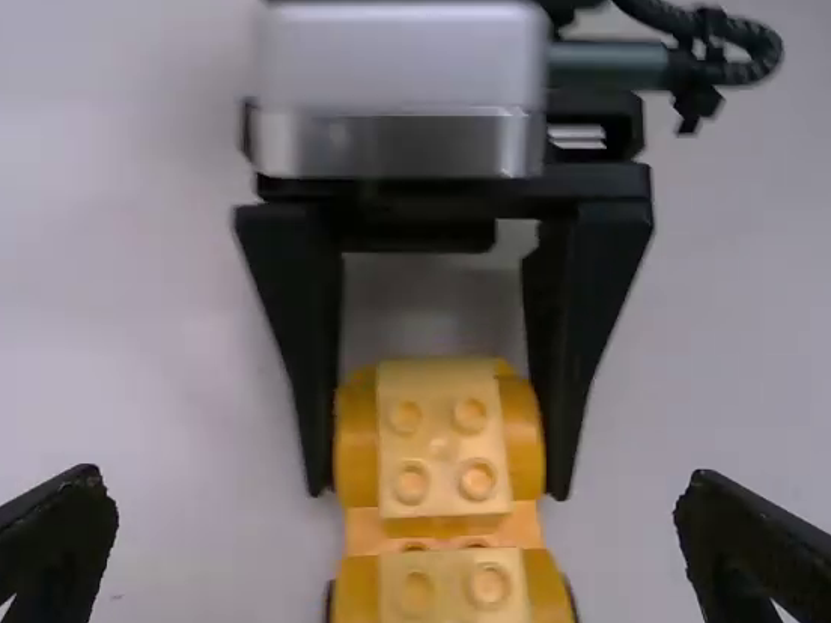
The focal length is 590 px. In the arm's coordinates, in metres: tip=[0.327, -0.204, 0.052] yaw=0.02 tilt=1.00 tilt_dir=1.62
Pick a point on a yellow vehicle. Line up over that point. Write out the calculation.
Yellow vehicle: at (440, 449)
Going straight down, the gripper lands at: (402, 545)
Error right in the picture ≈ 0.009 m
Error up in the picture ≈ 0.023 m
Picture right, in the arm's axes = (cos(yaw), sin(yaw)) = (cos(0.02), sin(0.02)) = (1.000, 0.020)
Picture up, in the arm's axes = (-sin(yaw), cos(yaw)) = (-0.020, 1.000)
Move = error right * picture right + error up * picture up = 0.009 * (1.000, 0.020) + 0.023 * (-0.020, 1.000) = (0.009, 0.023) m
Target = tip + move = (0.327, -0.204) + (0.009, 0.023) = (0.336, -0.181) m
Distance to move = sqrt(0.009^2 + 0.023^2) = 0.025 m
Already lined up (within 0.02 m)? 0.025 >= 0.02, so no
